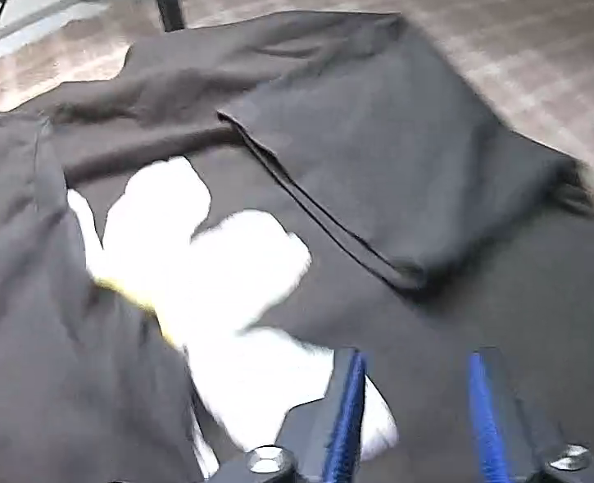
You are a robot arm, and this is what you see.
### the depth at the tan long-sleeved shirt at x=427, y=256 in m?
I can't answer that: there isn't a tan long-sleeved shirt in the photo.

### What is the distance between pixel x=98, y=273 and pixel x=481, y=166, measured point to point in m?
Somewhere around 0.194 m.

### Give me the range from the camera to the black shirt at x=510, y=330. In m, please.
The depth is 0.194 m.

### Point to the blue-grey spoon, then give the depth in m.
This photo doesn't show any blue-grey spoon.

